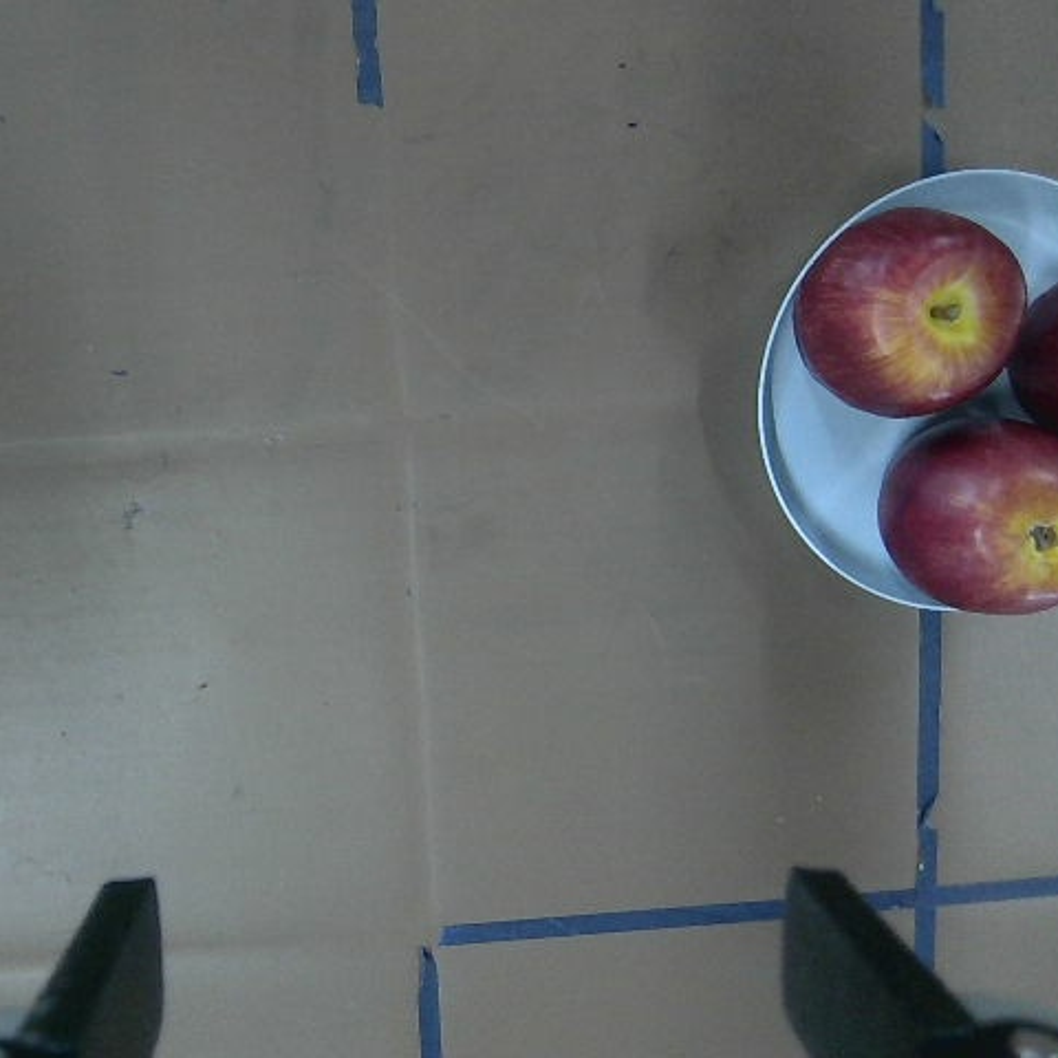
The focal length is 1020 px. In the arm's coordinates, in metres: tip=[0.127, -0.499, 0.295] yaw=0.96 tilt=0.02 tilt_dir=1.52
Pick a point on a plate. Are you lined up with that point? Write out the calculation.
Plate: pixel (829, 450)
Going straight down, the gripper lands at: (411, 604)
Offset right in the image ≈ 0.182 m
Offset up in the image ≈ 0.065 m
Image right, in the arm's axes = (cos(yaw), sin(yaw)) = (cos(0.96), sin(0.96)) = (0.574, 0.819)
Image up, in the arm's axes = (-sin(yaw), cos(yaw)) = (-0.819, 0.574)
Move = offset right × image right + offset up × image up = 0.182 × (0.574, 0.819) + 0.065 × (-0.819, 0.574) = (0.051, 0.186) m
Goal = tip + move = (0.127, -0.499) + (0.051, 0.186) = (0.178, -0.313) m
Distance to move = √(0.051² + 0.186²) = 0.193 m
Lined up (within 0.02 m)? 0.193 ≥ 0.02, so no
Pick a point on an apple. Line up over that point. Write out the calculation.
Apple: pixel (911, 303)
Going straight down, the gripper lands at: (411, 604)
Offset right in the image ≈ 0.181 m
Offset up in the image ≈ 0.121 m
Image right, in the arm's axes = (cos(yaw), sin(yaw)) = (cos(0.96), sin(0.96)) = (0.574, 0.819)
Image up, in the arm's axes = (-sin(yaw), cos(yaw)) = (-0.819, 0.574)
Move = offset right × image right + offset up × image up = 0.181 × (0.574, 0.819) + 0.121 × (-0.819, 0.574) = (0.005, 0.218) m
Goal = tip + move = (0.127, -0.499) + (0.005, 0.218) = (0.132, -0.281) m
Distance to move = √(0.005² + 0.218²) = 0.218 m
Lined up before the move (within 0.02 m)? 0.218 ≥ 0.02, so no
